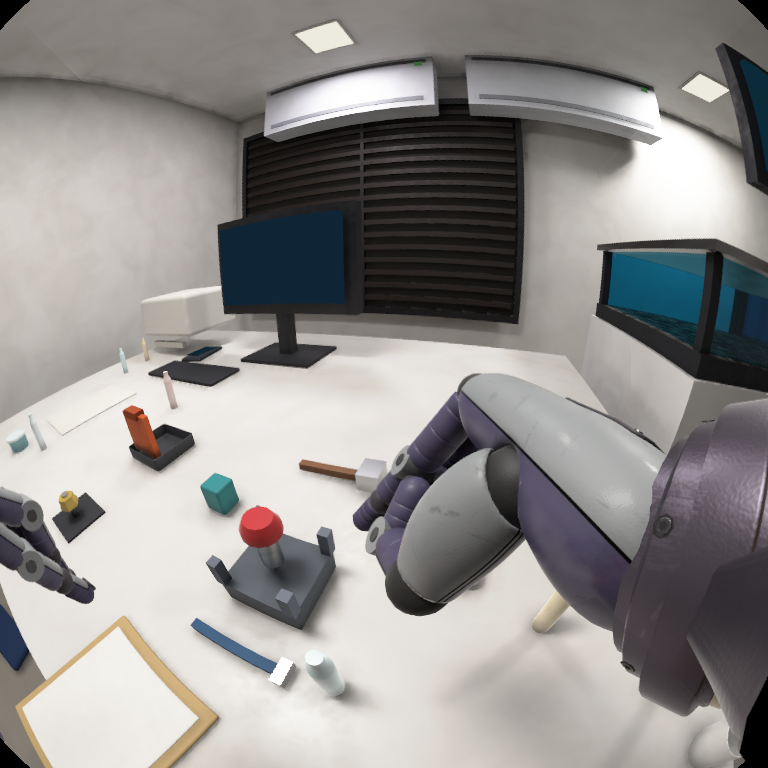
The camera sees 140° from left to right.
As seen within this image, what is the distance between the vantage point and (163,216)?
1937 millimetres

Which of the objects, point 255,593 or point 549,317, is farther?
point 549,317

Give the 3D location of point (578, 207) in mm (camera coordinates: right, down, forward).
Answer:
(1553, -1409, 1902)

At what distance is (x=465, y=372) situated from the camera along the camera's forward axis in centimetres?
118.0

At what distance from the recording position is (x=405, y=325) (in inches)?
107.66

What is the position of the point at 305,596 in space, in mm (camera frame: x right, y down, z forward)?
(-99, 269, 327)

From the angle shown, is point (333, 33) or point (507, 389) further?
point (333, 33)

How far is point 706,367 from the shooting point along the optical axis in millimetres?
534

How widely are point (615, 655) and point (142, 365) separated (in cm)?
200.0

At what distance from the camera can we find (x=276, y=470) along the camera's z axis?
2.094 feet

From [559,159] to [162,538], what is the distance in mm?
3069

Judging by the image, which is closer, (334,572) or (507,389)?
(507,389)

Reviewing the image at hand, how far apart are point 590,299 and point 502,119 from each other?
1637 mm

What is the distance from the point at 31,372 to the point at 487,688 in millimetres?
2566

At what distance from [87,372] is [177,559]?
215.8cm

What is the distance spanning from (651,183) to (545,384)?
2.396 meters

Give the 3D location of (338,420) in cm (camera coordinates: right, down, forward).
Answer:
(-12.4, 9.9, 84.6)

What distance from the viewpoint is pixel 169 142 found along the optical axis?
1695 millimetres

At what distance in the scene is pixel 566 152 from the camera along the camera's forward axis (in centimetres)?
174.2

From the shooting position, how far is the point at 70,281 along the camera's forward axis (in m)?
1.293

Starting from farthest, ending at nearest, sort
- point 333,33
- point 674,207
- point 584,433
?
point 674,207, point 333,33, point 584,433

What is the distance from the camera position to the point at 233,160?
8.155ft

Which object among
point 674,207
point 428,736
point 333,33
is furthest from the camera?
point 674,207
